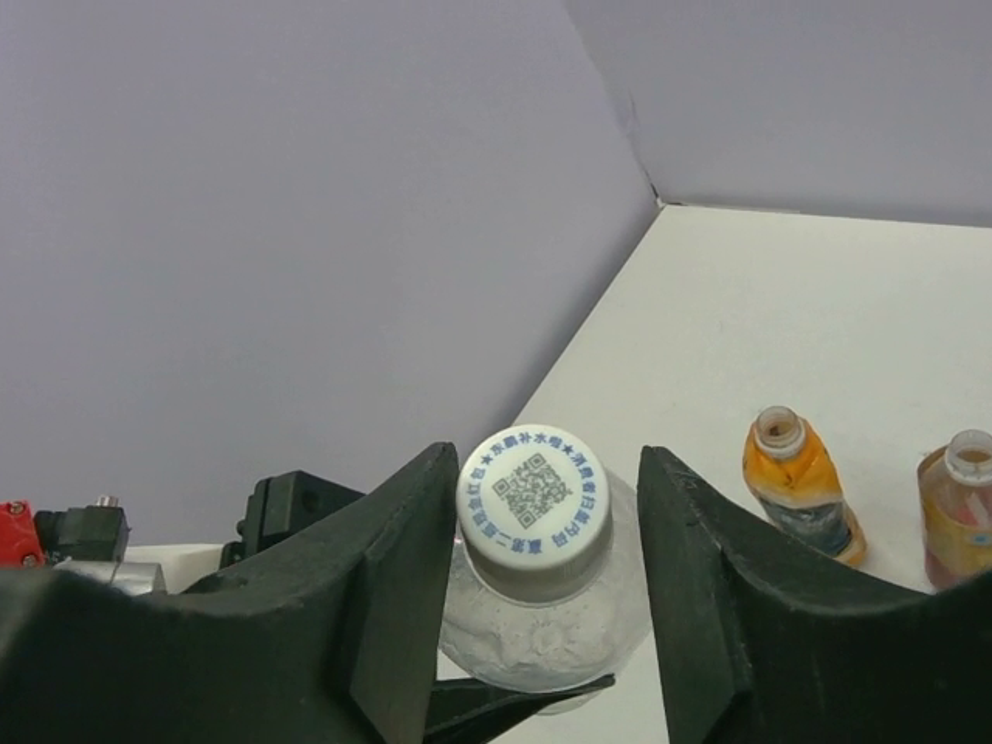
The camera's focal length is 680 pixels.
If a background remover erased everything farther away than the nearer of the white cap at (x=533, y=484) and the orange bottle at (x=789, y=473), would the white cap at (x=533, y=484) survive?
Answer:
yes
To set a block down between the orange bottle at (x=789, y=473) and the white cap at (x=533, y=484) in the image, which side of the white cap at (x=533, y=484) should it go on, right or left?
Answer:
right
If the gripper must move toward the orange bottle at (x=789, y=473), should it shift left or right in the camera image?
Answer:
right
Suppose a radar at the camera lens pinged once. Would the echo off the orange bottle at (x=789, y=473) arrive after the echo off the white cap at (x=533, y=484)?
Answer:
yes
